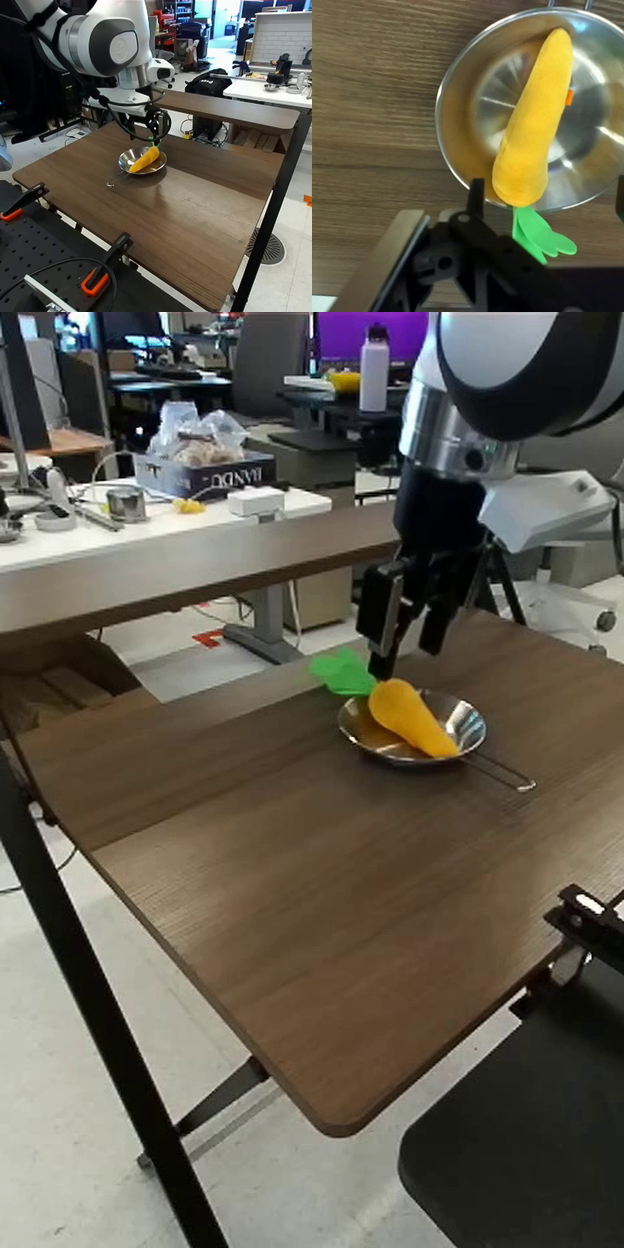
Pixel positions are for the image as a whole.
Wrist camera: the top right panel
From this vantage point, how far off is the silver pan near column 591, row 130? Measure in cm. Roughly is fine. ~22 cm
The spot at pixel column 578, row 182 — depth? Measure in cm. Roughly is fine. ~23 cm
Given the spot at pixel column 582, row 230 and the spot at pixel column 368, row 269, return the one closer to the camera. the spot at pixel column 368, row 269
Tell me how far it is between the spot at pixel column 379, row 179 and the spot at pixel column 609, row 293. Measure in cm. Roughly is fine. ~21 cm
